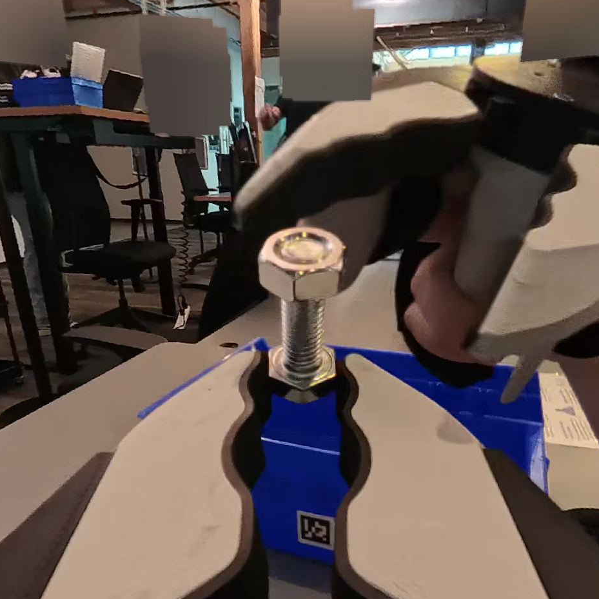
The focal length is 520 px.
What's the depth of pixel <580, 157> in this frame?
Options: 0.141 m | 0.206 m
0.141 m
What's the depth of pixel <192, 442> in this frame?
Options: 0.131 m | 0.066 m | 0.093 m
0.093 m
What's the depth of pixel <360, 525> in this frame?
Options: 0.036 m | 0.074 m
0.074 m
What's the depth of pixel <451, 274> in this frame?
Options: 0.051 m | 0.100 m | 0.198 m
0.198 m
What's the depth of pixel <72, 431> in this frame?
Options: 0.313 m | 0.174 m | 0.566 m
0.566 m
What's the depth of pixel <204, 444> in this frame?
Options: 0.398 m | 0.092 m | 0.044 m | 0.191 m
0.092 m
